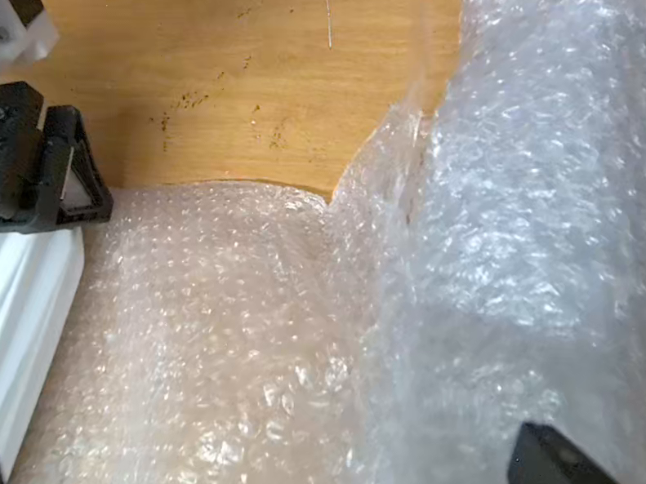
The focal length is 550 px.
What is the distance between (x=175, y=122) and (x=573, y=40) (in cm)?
26.5

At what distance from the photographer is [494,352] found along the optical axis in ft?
0.60

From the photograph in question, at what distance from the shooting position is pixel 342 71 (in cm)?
37.6

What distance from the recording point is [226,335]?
0.991 ft

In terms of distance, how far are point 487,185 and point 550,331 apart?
1.87 inches

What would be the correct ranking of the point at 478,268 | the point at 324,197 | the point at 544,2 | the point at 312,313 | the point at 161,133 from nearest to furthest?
the point at 478,268, the point at 544,2, the point at 312,313, the point at 324,197, the point at 161,133

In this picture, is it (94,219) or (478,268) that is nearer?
(478,268)

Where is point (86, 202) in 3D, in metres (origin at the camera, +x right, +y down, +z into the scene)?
(-0.134, -0.021, 0.294)

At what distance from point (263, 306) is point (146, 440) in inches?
3.36

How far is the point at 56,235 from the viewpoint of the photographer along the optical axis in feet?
0.94

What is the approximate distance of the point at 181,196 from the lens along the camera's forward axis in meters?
0.35

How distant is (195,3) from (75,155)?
23.0cm

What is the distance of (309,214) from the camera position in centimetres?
32.7

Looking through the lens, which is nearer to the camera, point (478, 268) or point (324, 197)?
point (478, 268)

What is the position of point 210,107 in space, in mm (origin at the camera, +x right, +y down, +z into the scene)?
(-83, -92, 384)

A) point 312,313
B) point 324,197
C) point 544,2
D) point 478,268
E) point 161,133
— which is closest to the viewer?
point 478,268

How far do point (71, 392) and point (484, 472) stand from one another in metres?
0.22

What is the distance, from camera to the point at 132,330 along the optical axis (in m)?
0.31

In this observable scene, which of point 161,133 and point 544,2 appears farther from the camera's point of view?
point 161,133

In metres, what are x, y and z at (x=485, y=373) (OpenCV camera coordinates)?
(0.047, 0.035, 0.181)

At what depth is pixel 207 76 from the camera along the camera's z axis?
399mm

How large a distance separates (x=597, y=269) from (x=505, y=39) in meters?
0.09

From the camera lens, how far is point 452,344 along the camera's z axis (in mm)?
190
